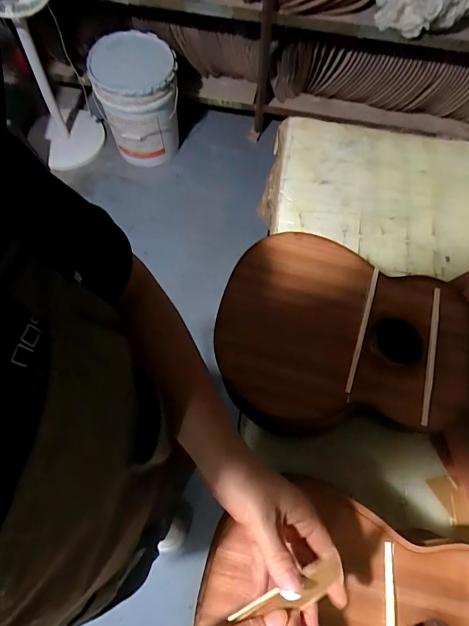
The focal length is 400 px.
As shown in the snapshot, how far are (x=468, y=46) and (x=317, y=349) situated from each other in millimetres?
1386

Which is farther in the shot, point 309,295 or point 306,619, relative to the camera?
point 309,295

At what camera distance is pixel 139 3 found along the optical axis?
5.365 ft

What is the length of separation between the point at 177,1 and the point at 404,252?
1.489 m

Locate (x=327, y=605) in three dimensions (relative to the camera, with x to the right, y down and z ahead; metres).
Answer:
(0.088, 0.276, 0.376)

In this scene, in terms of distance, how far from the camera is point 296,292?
513 millimetres

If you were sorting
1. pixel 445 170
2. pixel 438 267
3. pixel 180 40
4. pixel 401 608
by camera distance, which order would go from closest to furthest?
pixel 401 608, pixel 438 267, pixel 445 170, pixel 180 40

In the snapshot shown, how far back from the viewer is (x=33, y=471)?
22.1 centimetres

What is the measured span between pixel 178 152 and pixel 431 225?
1.492m

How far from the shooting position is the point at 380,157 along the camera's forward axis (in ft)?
2.398

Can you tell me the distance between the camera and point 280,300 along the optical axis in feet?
1.677

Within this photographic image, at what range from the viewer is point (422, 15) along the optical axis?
1.159 m

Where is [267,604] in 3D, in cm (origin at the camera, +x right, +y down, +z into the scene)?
(2.7, 23.4, 32.1)

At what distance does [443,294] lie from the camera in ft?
1.656

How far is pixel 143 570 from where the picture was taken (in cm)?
53.0

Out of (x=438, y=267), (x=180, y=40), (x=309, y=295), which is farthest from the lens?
(x=180, y=40)

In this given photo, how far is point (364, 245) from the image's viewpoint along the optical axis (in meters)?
0.679

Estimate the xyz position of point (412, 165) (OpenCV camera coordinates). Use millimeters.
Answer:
(325, -269, 728)

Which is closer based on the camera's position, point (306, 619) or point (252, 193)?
point (306, 619)

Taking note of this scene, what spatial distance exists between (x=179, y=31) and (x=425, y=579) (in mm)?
1973

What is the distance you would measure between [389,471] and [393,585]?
16.7 centimetres

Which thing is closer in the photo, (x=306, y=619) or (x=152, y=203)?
(x=306, y=619)

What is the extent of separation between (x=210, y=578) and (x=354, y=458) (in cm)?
25.8
